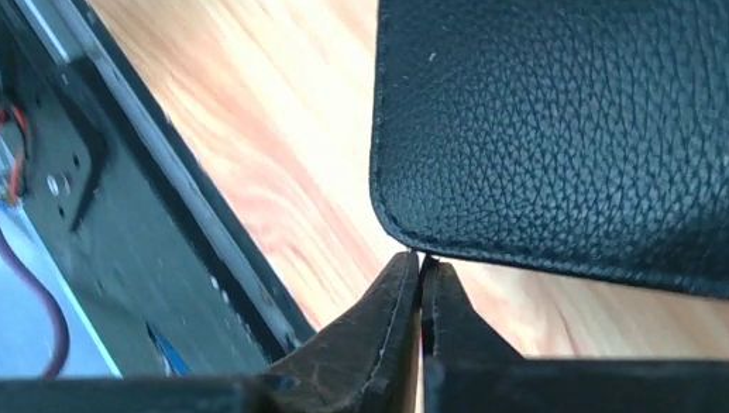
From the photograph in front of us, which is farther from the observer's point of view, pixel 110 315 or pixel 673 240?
pixel 110 315

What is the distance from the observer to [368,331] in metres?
0.096

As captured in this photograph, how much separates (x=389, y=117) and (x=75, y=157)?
0.230 meters

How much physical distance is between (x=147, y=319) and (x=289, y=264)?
4.73 inches

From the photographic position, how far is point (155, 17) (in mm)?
252

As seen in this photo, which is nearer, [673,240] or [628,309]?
[673,240]

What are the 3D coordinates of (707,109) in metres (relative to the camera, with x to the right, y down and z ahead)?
(0.061, -0.017, 0.101)

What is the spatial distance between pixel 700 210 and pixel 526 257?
0.035m

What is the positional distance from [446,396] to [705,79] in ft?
0.308

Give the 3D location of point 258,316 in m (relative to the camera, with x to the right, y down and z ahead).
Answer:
(-0.044, 0.047, 0.267)

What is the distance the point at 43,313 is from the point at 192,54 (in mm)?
258

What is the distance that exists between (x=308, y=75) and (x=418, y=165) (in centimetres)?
8.4

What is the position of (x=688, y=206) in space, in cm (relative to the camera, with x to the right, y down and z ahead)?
(6.0, 0.0, 10.4)

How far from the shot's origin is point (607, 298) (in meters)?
0.147

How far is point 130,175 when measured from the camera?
296 mm

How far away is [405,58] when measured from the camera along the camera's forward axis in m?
0.128

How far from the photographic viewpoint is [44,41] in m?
0.323

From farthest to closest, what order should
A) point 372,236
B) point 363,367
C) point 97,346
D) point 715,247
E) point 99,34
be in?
point 97,346, point 99,34, point 372,236, point 715,247, point 363,367

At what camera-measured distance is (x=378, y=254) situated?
19.9 centimetres

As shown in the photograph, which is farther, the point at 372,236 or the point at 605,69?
the point at 372,236

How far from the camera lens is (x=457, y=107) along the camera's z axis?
0.405 feet

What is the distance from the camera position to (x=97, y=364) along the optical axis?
1.214 ft

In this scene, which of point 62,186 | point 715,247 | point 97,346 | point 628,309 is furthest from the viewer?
point 97,346
